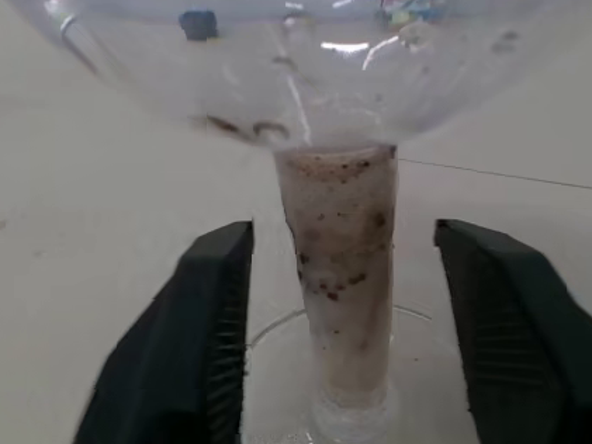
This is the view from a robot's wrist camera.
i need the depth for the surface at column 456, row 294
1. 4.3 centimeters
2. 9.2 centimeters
2
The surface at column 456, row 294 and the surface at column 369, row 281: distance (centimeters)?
1.7 centimeters
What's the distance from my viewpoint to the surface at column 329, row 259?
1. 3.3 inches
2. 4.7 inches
1
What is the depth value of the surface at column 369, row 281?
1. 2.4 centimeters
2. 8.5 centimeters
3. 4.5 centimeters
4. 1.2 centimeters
2
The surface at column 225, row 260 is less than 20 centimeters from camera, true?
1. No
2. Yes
2
